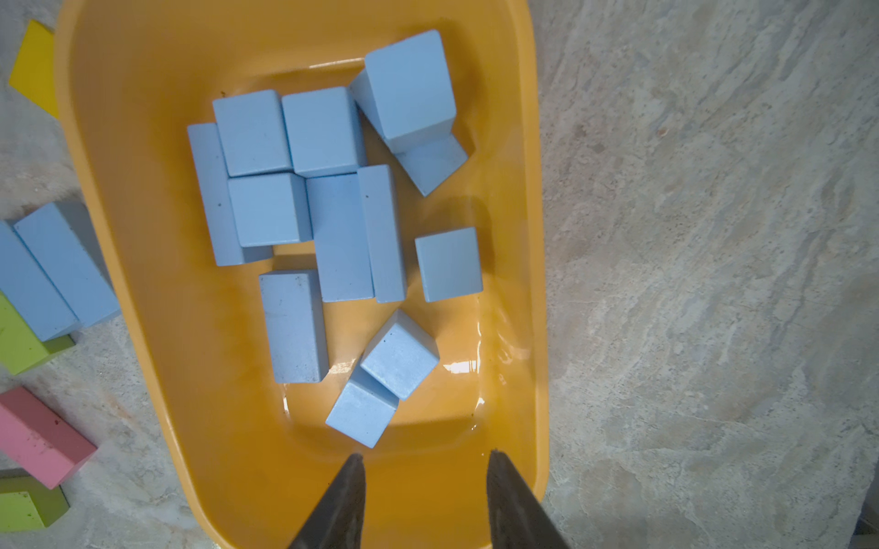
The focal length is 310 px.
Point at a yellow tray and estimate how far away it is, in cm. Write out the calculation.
Pixel: (142, 143)
Opposite edges: (111, 275), (543, 272)
Span in pixels = sqrt((543 - 111)**2 + (275 - 272)**2) = 432 px
Physical span ~ 16.6 cm
Distance from the camera = focal length * physical span / span in pixels = 310 * 16.6 / 432 = 11.9 cm
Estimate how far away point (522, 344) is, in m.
0.134
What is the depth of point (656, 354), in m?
0.191
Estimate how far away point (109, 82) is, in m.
0.115
